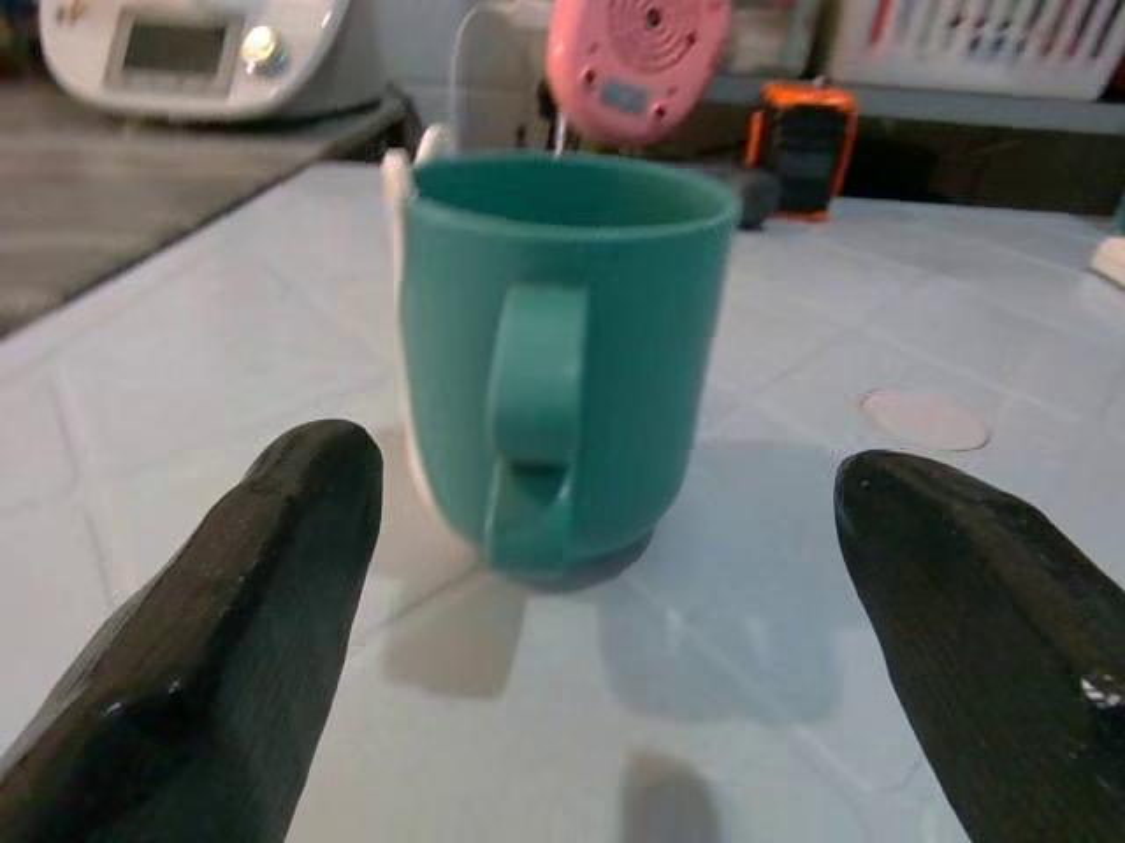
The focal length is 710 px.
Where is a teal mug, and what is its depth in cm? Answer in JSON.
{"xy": [559, 288], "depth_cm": 13.2}
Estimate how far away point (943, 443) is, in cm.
26.0
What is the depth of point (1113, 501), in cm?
23.5
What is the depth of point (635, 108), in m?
0.515
